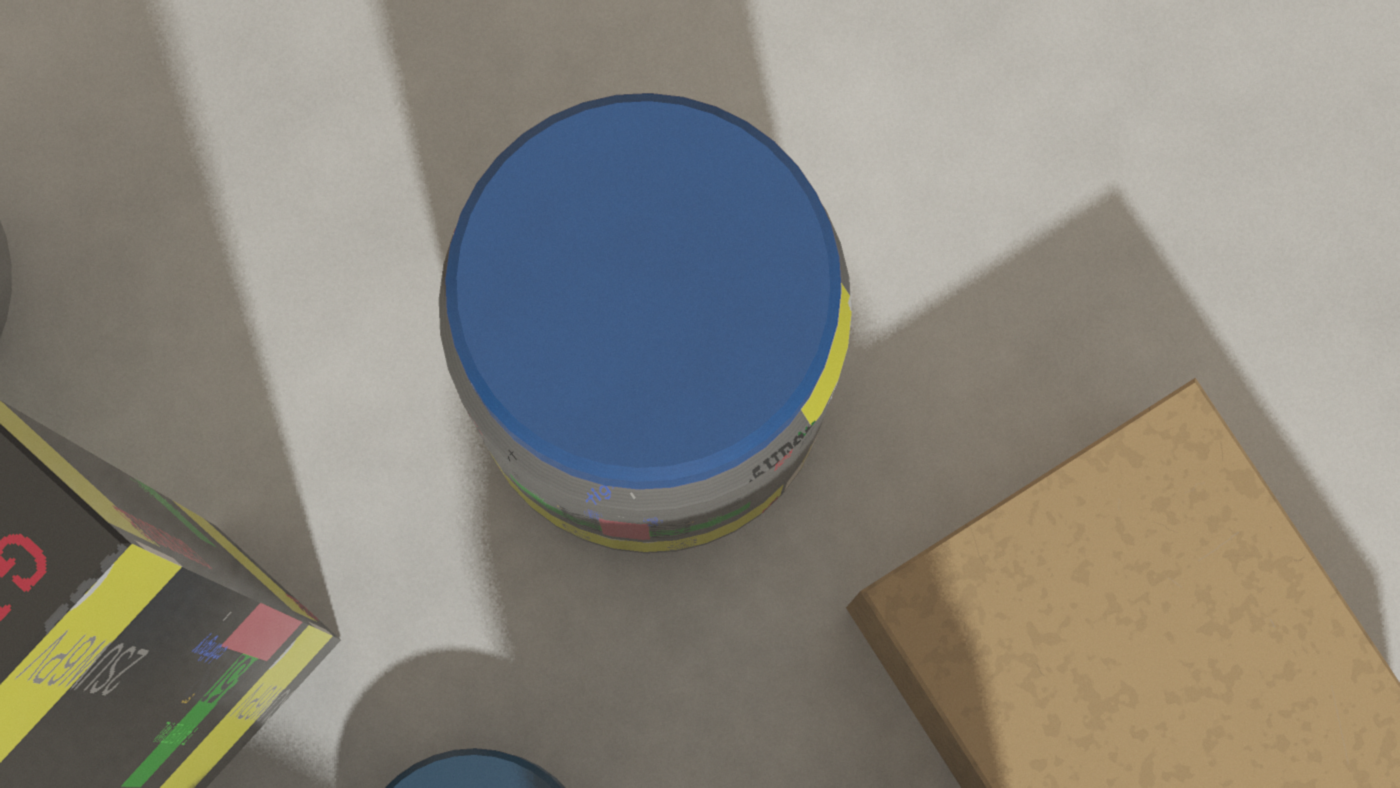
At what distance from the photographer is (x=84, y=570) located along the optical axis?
0.317 metres

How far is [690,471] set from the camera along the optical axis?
1.375 ft

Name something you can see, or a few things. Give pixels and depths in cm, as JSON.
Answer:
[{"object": "jar", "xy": [645, 319], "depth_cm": 42.2}]

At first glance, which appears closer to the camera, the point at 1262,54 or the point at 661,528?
the point at 661,528

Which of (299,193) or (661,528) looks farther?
(299,193)

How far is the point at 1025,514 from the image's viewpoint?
47.6 centimetres

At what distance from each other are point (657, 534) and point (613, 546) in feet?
0.099

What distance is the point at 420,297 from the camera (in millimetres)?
527

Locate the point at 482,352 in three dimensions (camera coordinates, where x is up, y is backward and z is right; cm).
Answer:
(0.7, -42.0, -3.6)

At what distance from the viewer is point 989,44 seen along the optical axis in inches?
21.10

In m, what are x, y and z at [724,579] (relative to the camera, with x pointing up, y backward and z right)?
(-0.037, -0.518, 0.005)

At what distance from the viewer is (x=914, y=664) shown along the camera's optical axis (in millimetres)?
472

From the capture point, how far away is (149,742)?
425 millimetres

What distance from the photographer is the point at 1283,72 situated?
1.757ft

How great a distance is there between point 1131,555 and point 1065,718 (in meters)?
0.033

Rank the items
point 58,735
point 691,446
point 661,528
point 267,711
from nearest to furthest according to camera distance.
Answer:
point 58,735 → point 691,446 → point 661,528 → point 267,711

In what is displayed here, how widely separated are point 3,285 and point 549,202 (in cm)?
15.1

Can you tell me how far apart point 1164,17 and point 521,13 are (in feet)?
0.440
